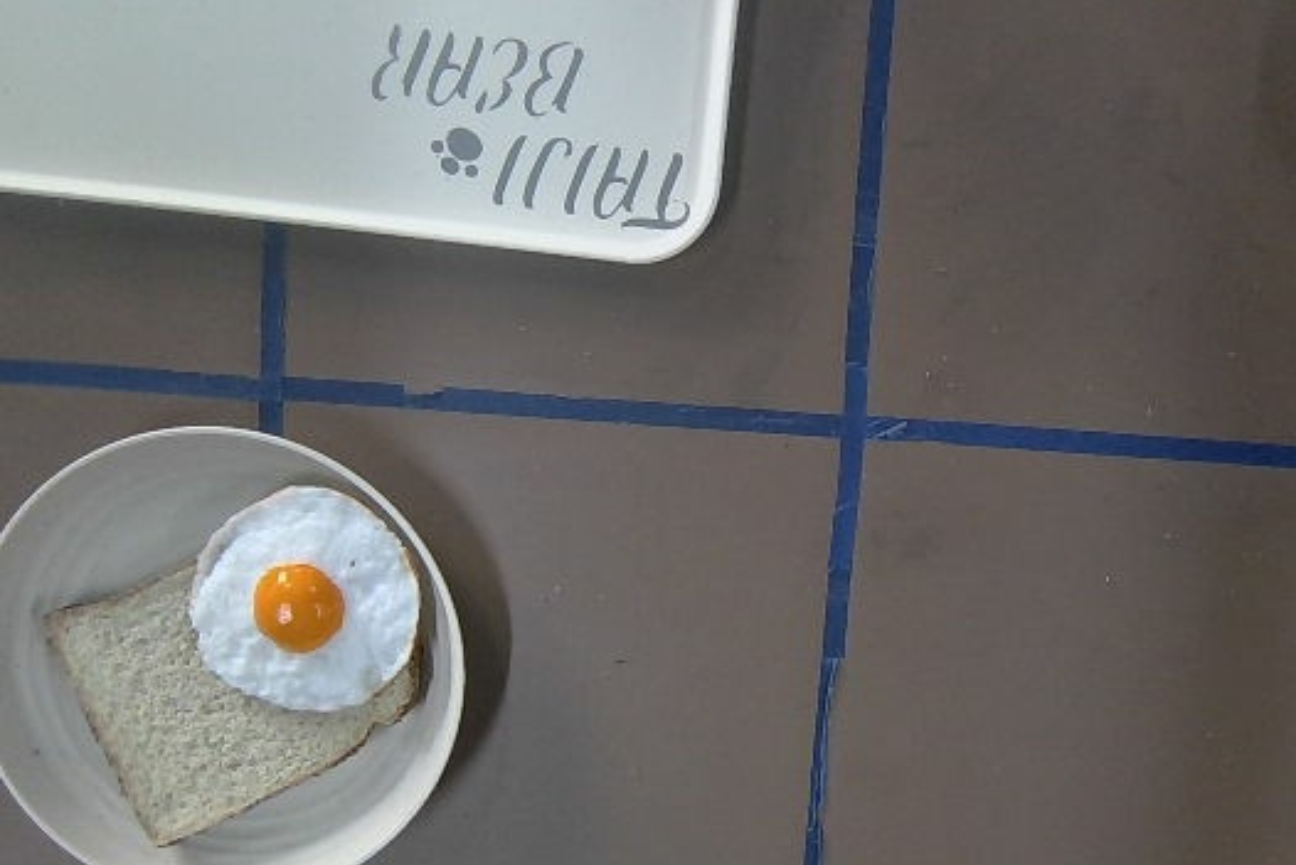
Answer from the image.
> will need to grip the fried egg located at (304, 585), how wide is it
3.4 inches.
